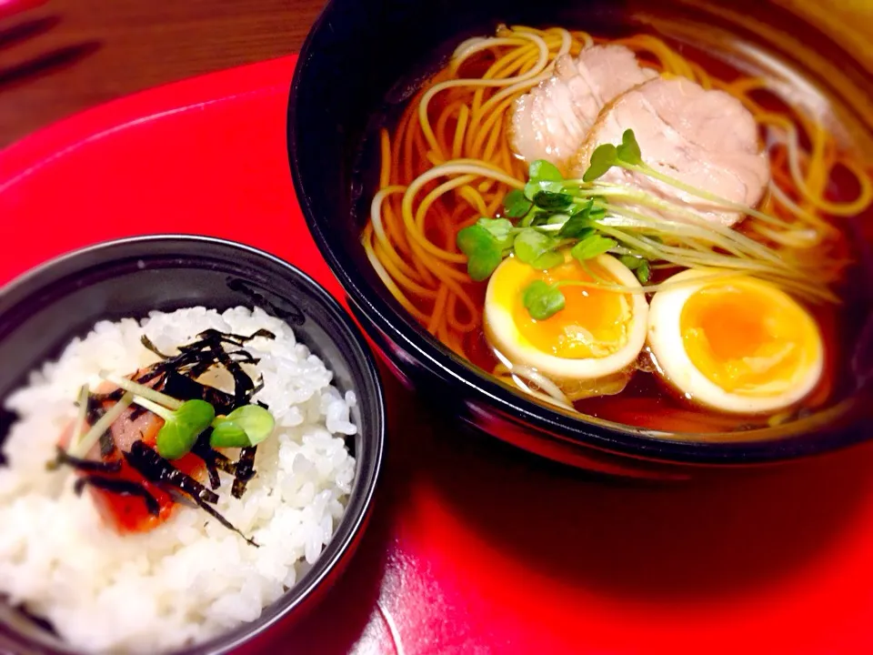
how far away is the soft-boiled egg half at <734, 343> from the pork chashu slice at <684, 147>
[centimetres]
approx. 6.3 centimetres
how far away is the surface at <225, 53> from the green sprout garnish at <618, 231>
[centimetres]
approx. 16.7 centimetres
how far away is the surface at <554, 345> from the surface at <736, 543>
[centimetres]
approx. 6.5 centimetres
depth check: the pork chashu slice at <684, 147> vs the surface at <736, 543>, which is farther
the pork chashu slice at <684, 147>
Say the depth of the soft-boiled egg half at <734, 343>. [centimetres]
approx. 24.1 centimetres
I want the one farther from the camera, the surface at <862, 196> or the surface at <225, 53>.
the surface at <225, 53>
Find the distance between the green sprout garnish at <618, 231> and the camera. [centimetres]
approx. 24.9 centimetres
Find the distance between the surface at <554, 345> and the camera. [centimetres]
approx. 23.3 centimetres
